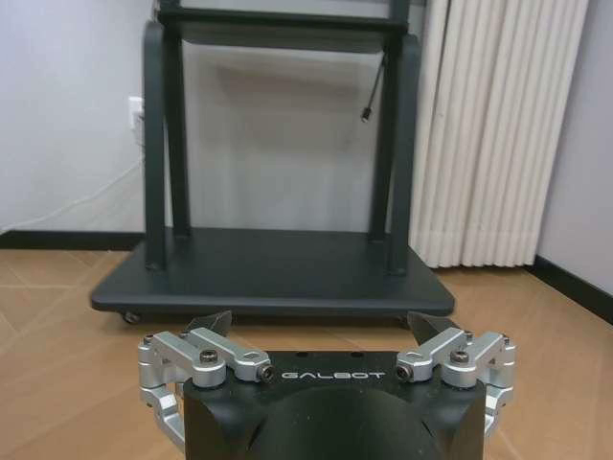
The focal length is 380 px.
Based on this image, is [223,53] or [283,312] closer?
[283,312]

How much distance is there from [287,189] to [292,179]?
32 millimetres

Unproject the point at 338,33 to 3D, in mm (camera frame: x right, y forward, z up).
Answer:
(72, 735, 397)

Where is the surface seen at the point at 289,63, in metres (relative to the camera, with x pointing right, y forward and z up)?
(-0.033, 0.985, 0.449)

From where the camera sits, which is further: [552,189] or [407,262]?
[552,189]

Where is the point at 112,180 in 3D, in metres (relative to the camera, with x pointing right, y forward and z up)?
(-0.531, 1.043, 0.149)

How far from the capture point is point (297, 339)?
28.56 inches

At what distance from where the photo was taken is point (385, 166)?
3.117 feet

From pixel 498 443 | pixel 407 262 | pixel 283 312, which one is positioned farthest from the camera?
pixel 407 262

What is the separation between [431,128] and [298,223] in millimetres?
454

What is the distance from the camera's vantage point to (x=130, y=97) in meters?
0.978

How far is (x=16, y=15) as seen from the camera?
0.899 m

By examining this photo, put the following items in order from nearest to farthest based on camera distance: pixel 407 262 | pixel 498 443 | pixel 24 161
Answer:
pixel 498 443, pixel 407 262, pixel 24 161

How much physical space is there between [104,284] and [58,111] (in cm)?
55.3

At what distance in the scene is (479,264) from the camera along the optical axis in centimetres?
104.9

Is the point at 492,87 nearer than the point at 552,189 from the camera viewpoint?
Yes

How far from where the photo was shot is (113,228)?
3.567ft

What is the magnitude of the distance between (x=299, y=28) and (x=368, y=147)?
0.438 m

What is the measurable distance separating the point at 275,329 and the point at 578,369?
0.568m

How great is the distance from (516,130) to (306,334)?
0.733m

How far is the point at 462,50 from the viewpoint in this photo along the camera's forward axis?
0.876 meters

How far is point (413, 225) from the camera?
1.002 metres

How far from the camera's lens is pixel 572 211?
95.3cm
